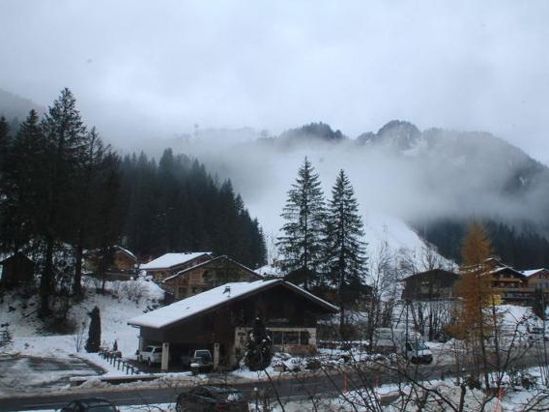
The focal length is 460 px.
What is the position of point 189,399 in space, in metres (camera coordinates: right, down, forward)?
(-1.93, 4.41, 10.57)

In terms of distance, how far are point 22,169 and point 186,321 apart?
2869 centimetres

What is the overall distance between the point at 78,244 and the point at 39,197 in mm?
5868

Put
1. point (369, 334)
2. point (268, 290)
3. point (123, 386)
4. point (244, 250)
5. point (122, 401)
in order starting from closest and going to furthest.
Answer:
point (369, 334), point (122, 401), point (123, 386), point (268, 290), point (244, 250)

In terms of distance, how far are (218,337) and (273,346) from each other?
153 inches

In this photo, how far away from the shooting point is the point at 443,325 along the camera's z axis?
45501 mm

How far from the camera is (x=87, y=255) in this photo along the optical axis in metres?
47.7

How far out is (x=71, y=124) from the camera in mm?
48021

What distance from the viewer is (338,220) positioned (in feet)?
167

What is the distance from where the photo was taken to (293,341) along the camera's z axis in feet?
117

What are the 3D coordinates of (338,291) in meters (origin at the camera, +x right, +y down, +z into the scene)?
(6.75, 8.98, 48.73)

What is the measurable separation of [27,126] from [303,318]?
122ft

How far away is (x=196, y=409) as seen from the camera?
9840 millimetres

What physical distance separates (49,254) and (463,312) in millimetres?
36894

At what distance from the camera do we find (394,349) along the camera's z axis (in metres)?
4.96

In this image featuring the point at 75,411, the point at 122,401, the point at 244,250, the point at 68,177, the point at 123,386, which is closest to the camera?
the point at 75,411

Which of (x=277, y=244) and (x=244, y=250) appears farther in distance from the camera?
(x=244, y=250)

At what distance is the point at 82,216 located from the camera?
46.4m

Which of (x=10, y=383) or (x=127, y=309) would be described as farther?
(x=127, y=309)

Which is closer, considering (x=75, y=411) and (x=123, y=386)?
(x=75, y=411)

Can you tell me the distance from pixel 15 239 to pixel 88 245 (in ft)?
22.2

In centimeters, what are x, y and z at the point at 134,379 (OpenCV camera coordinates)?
(-771, 958, 2561)

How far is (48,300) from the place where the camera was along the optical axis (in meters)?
44.6
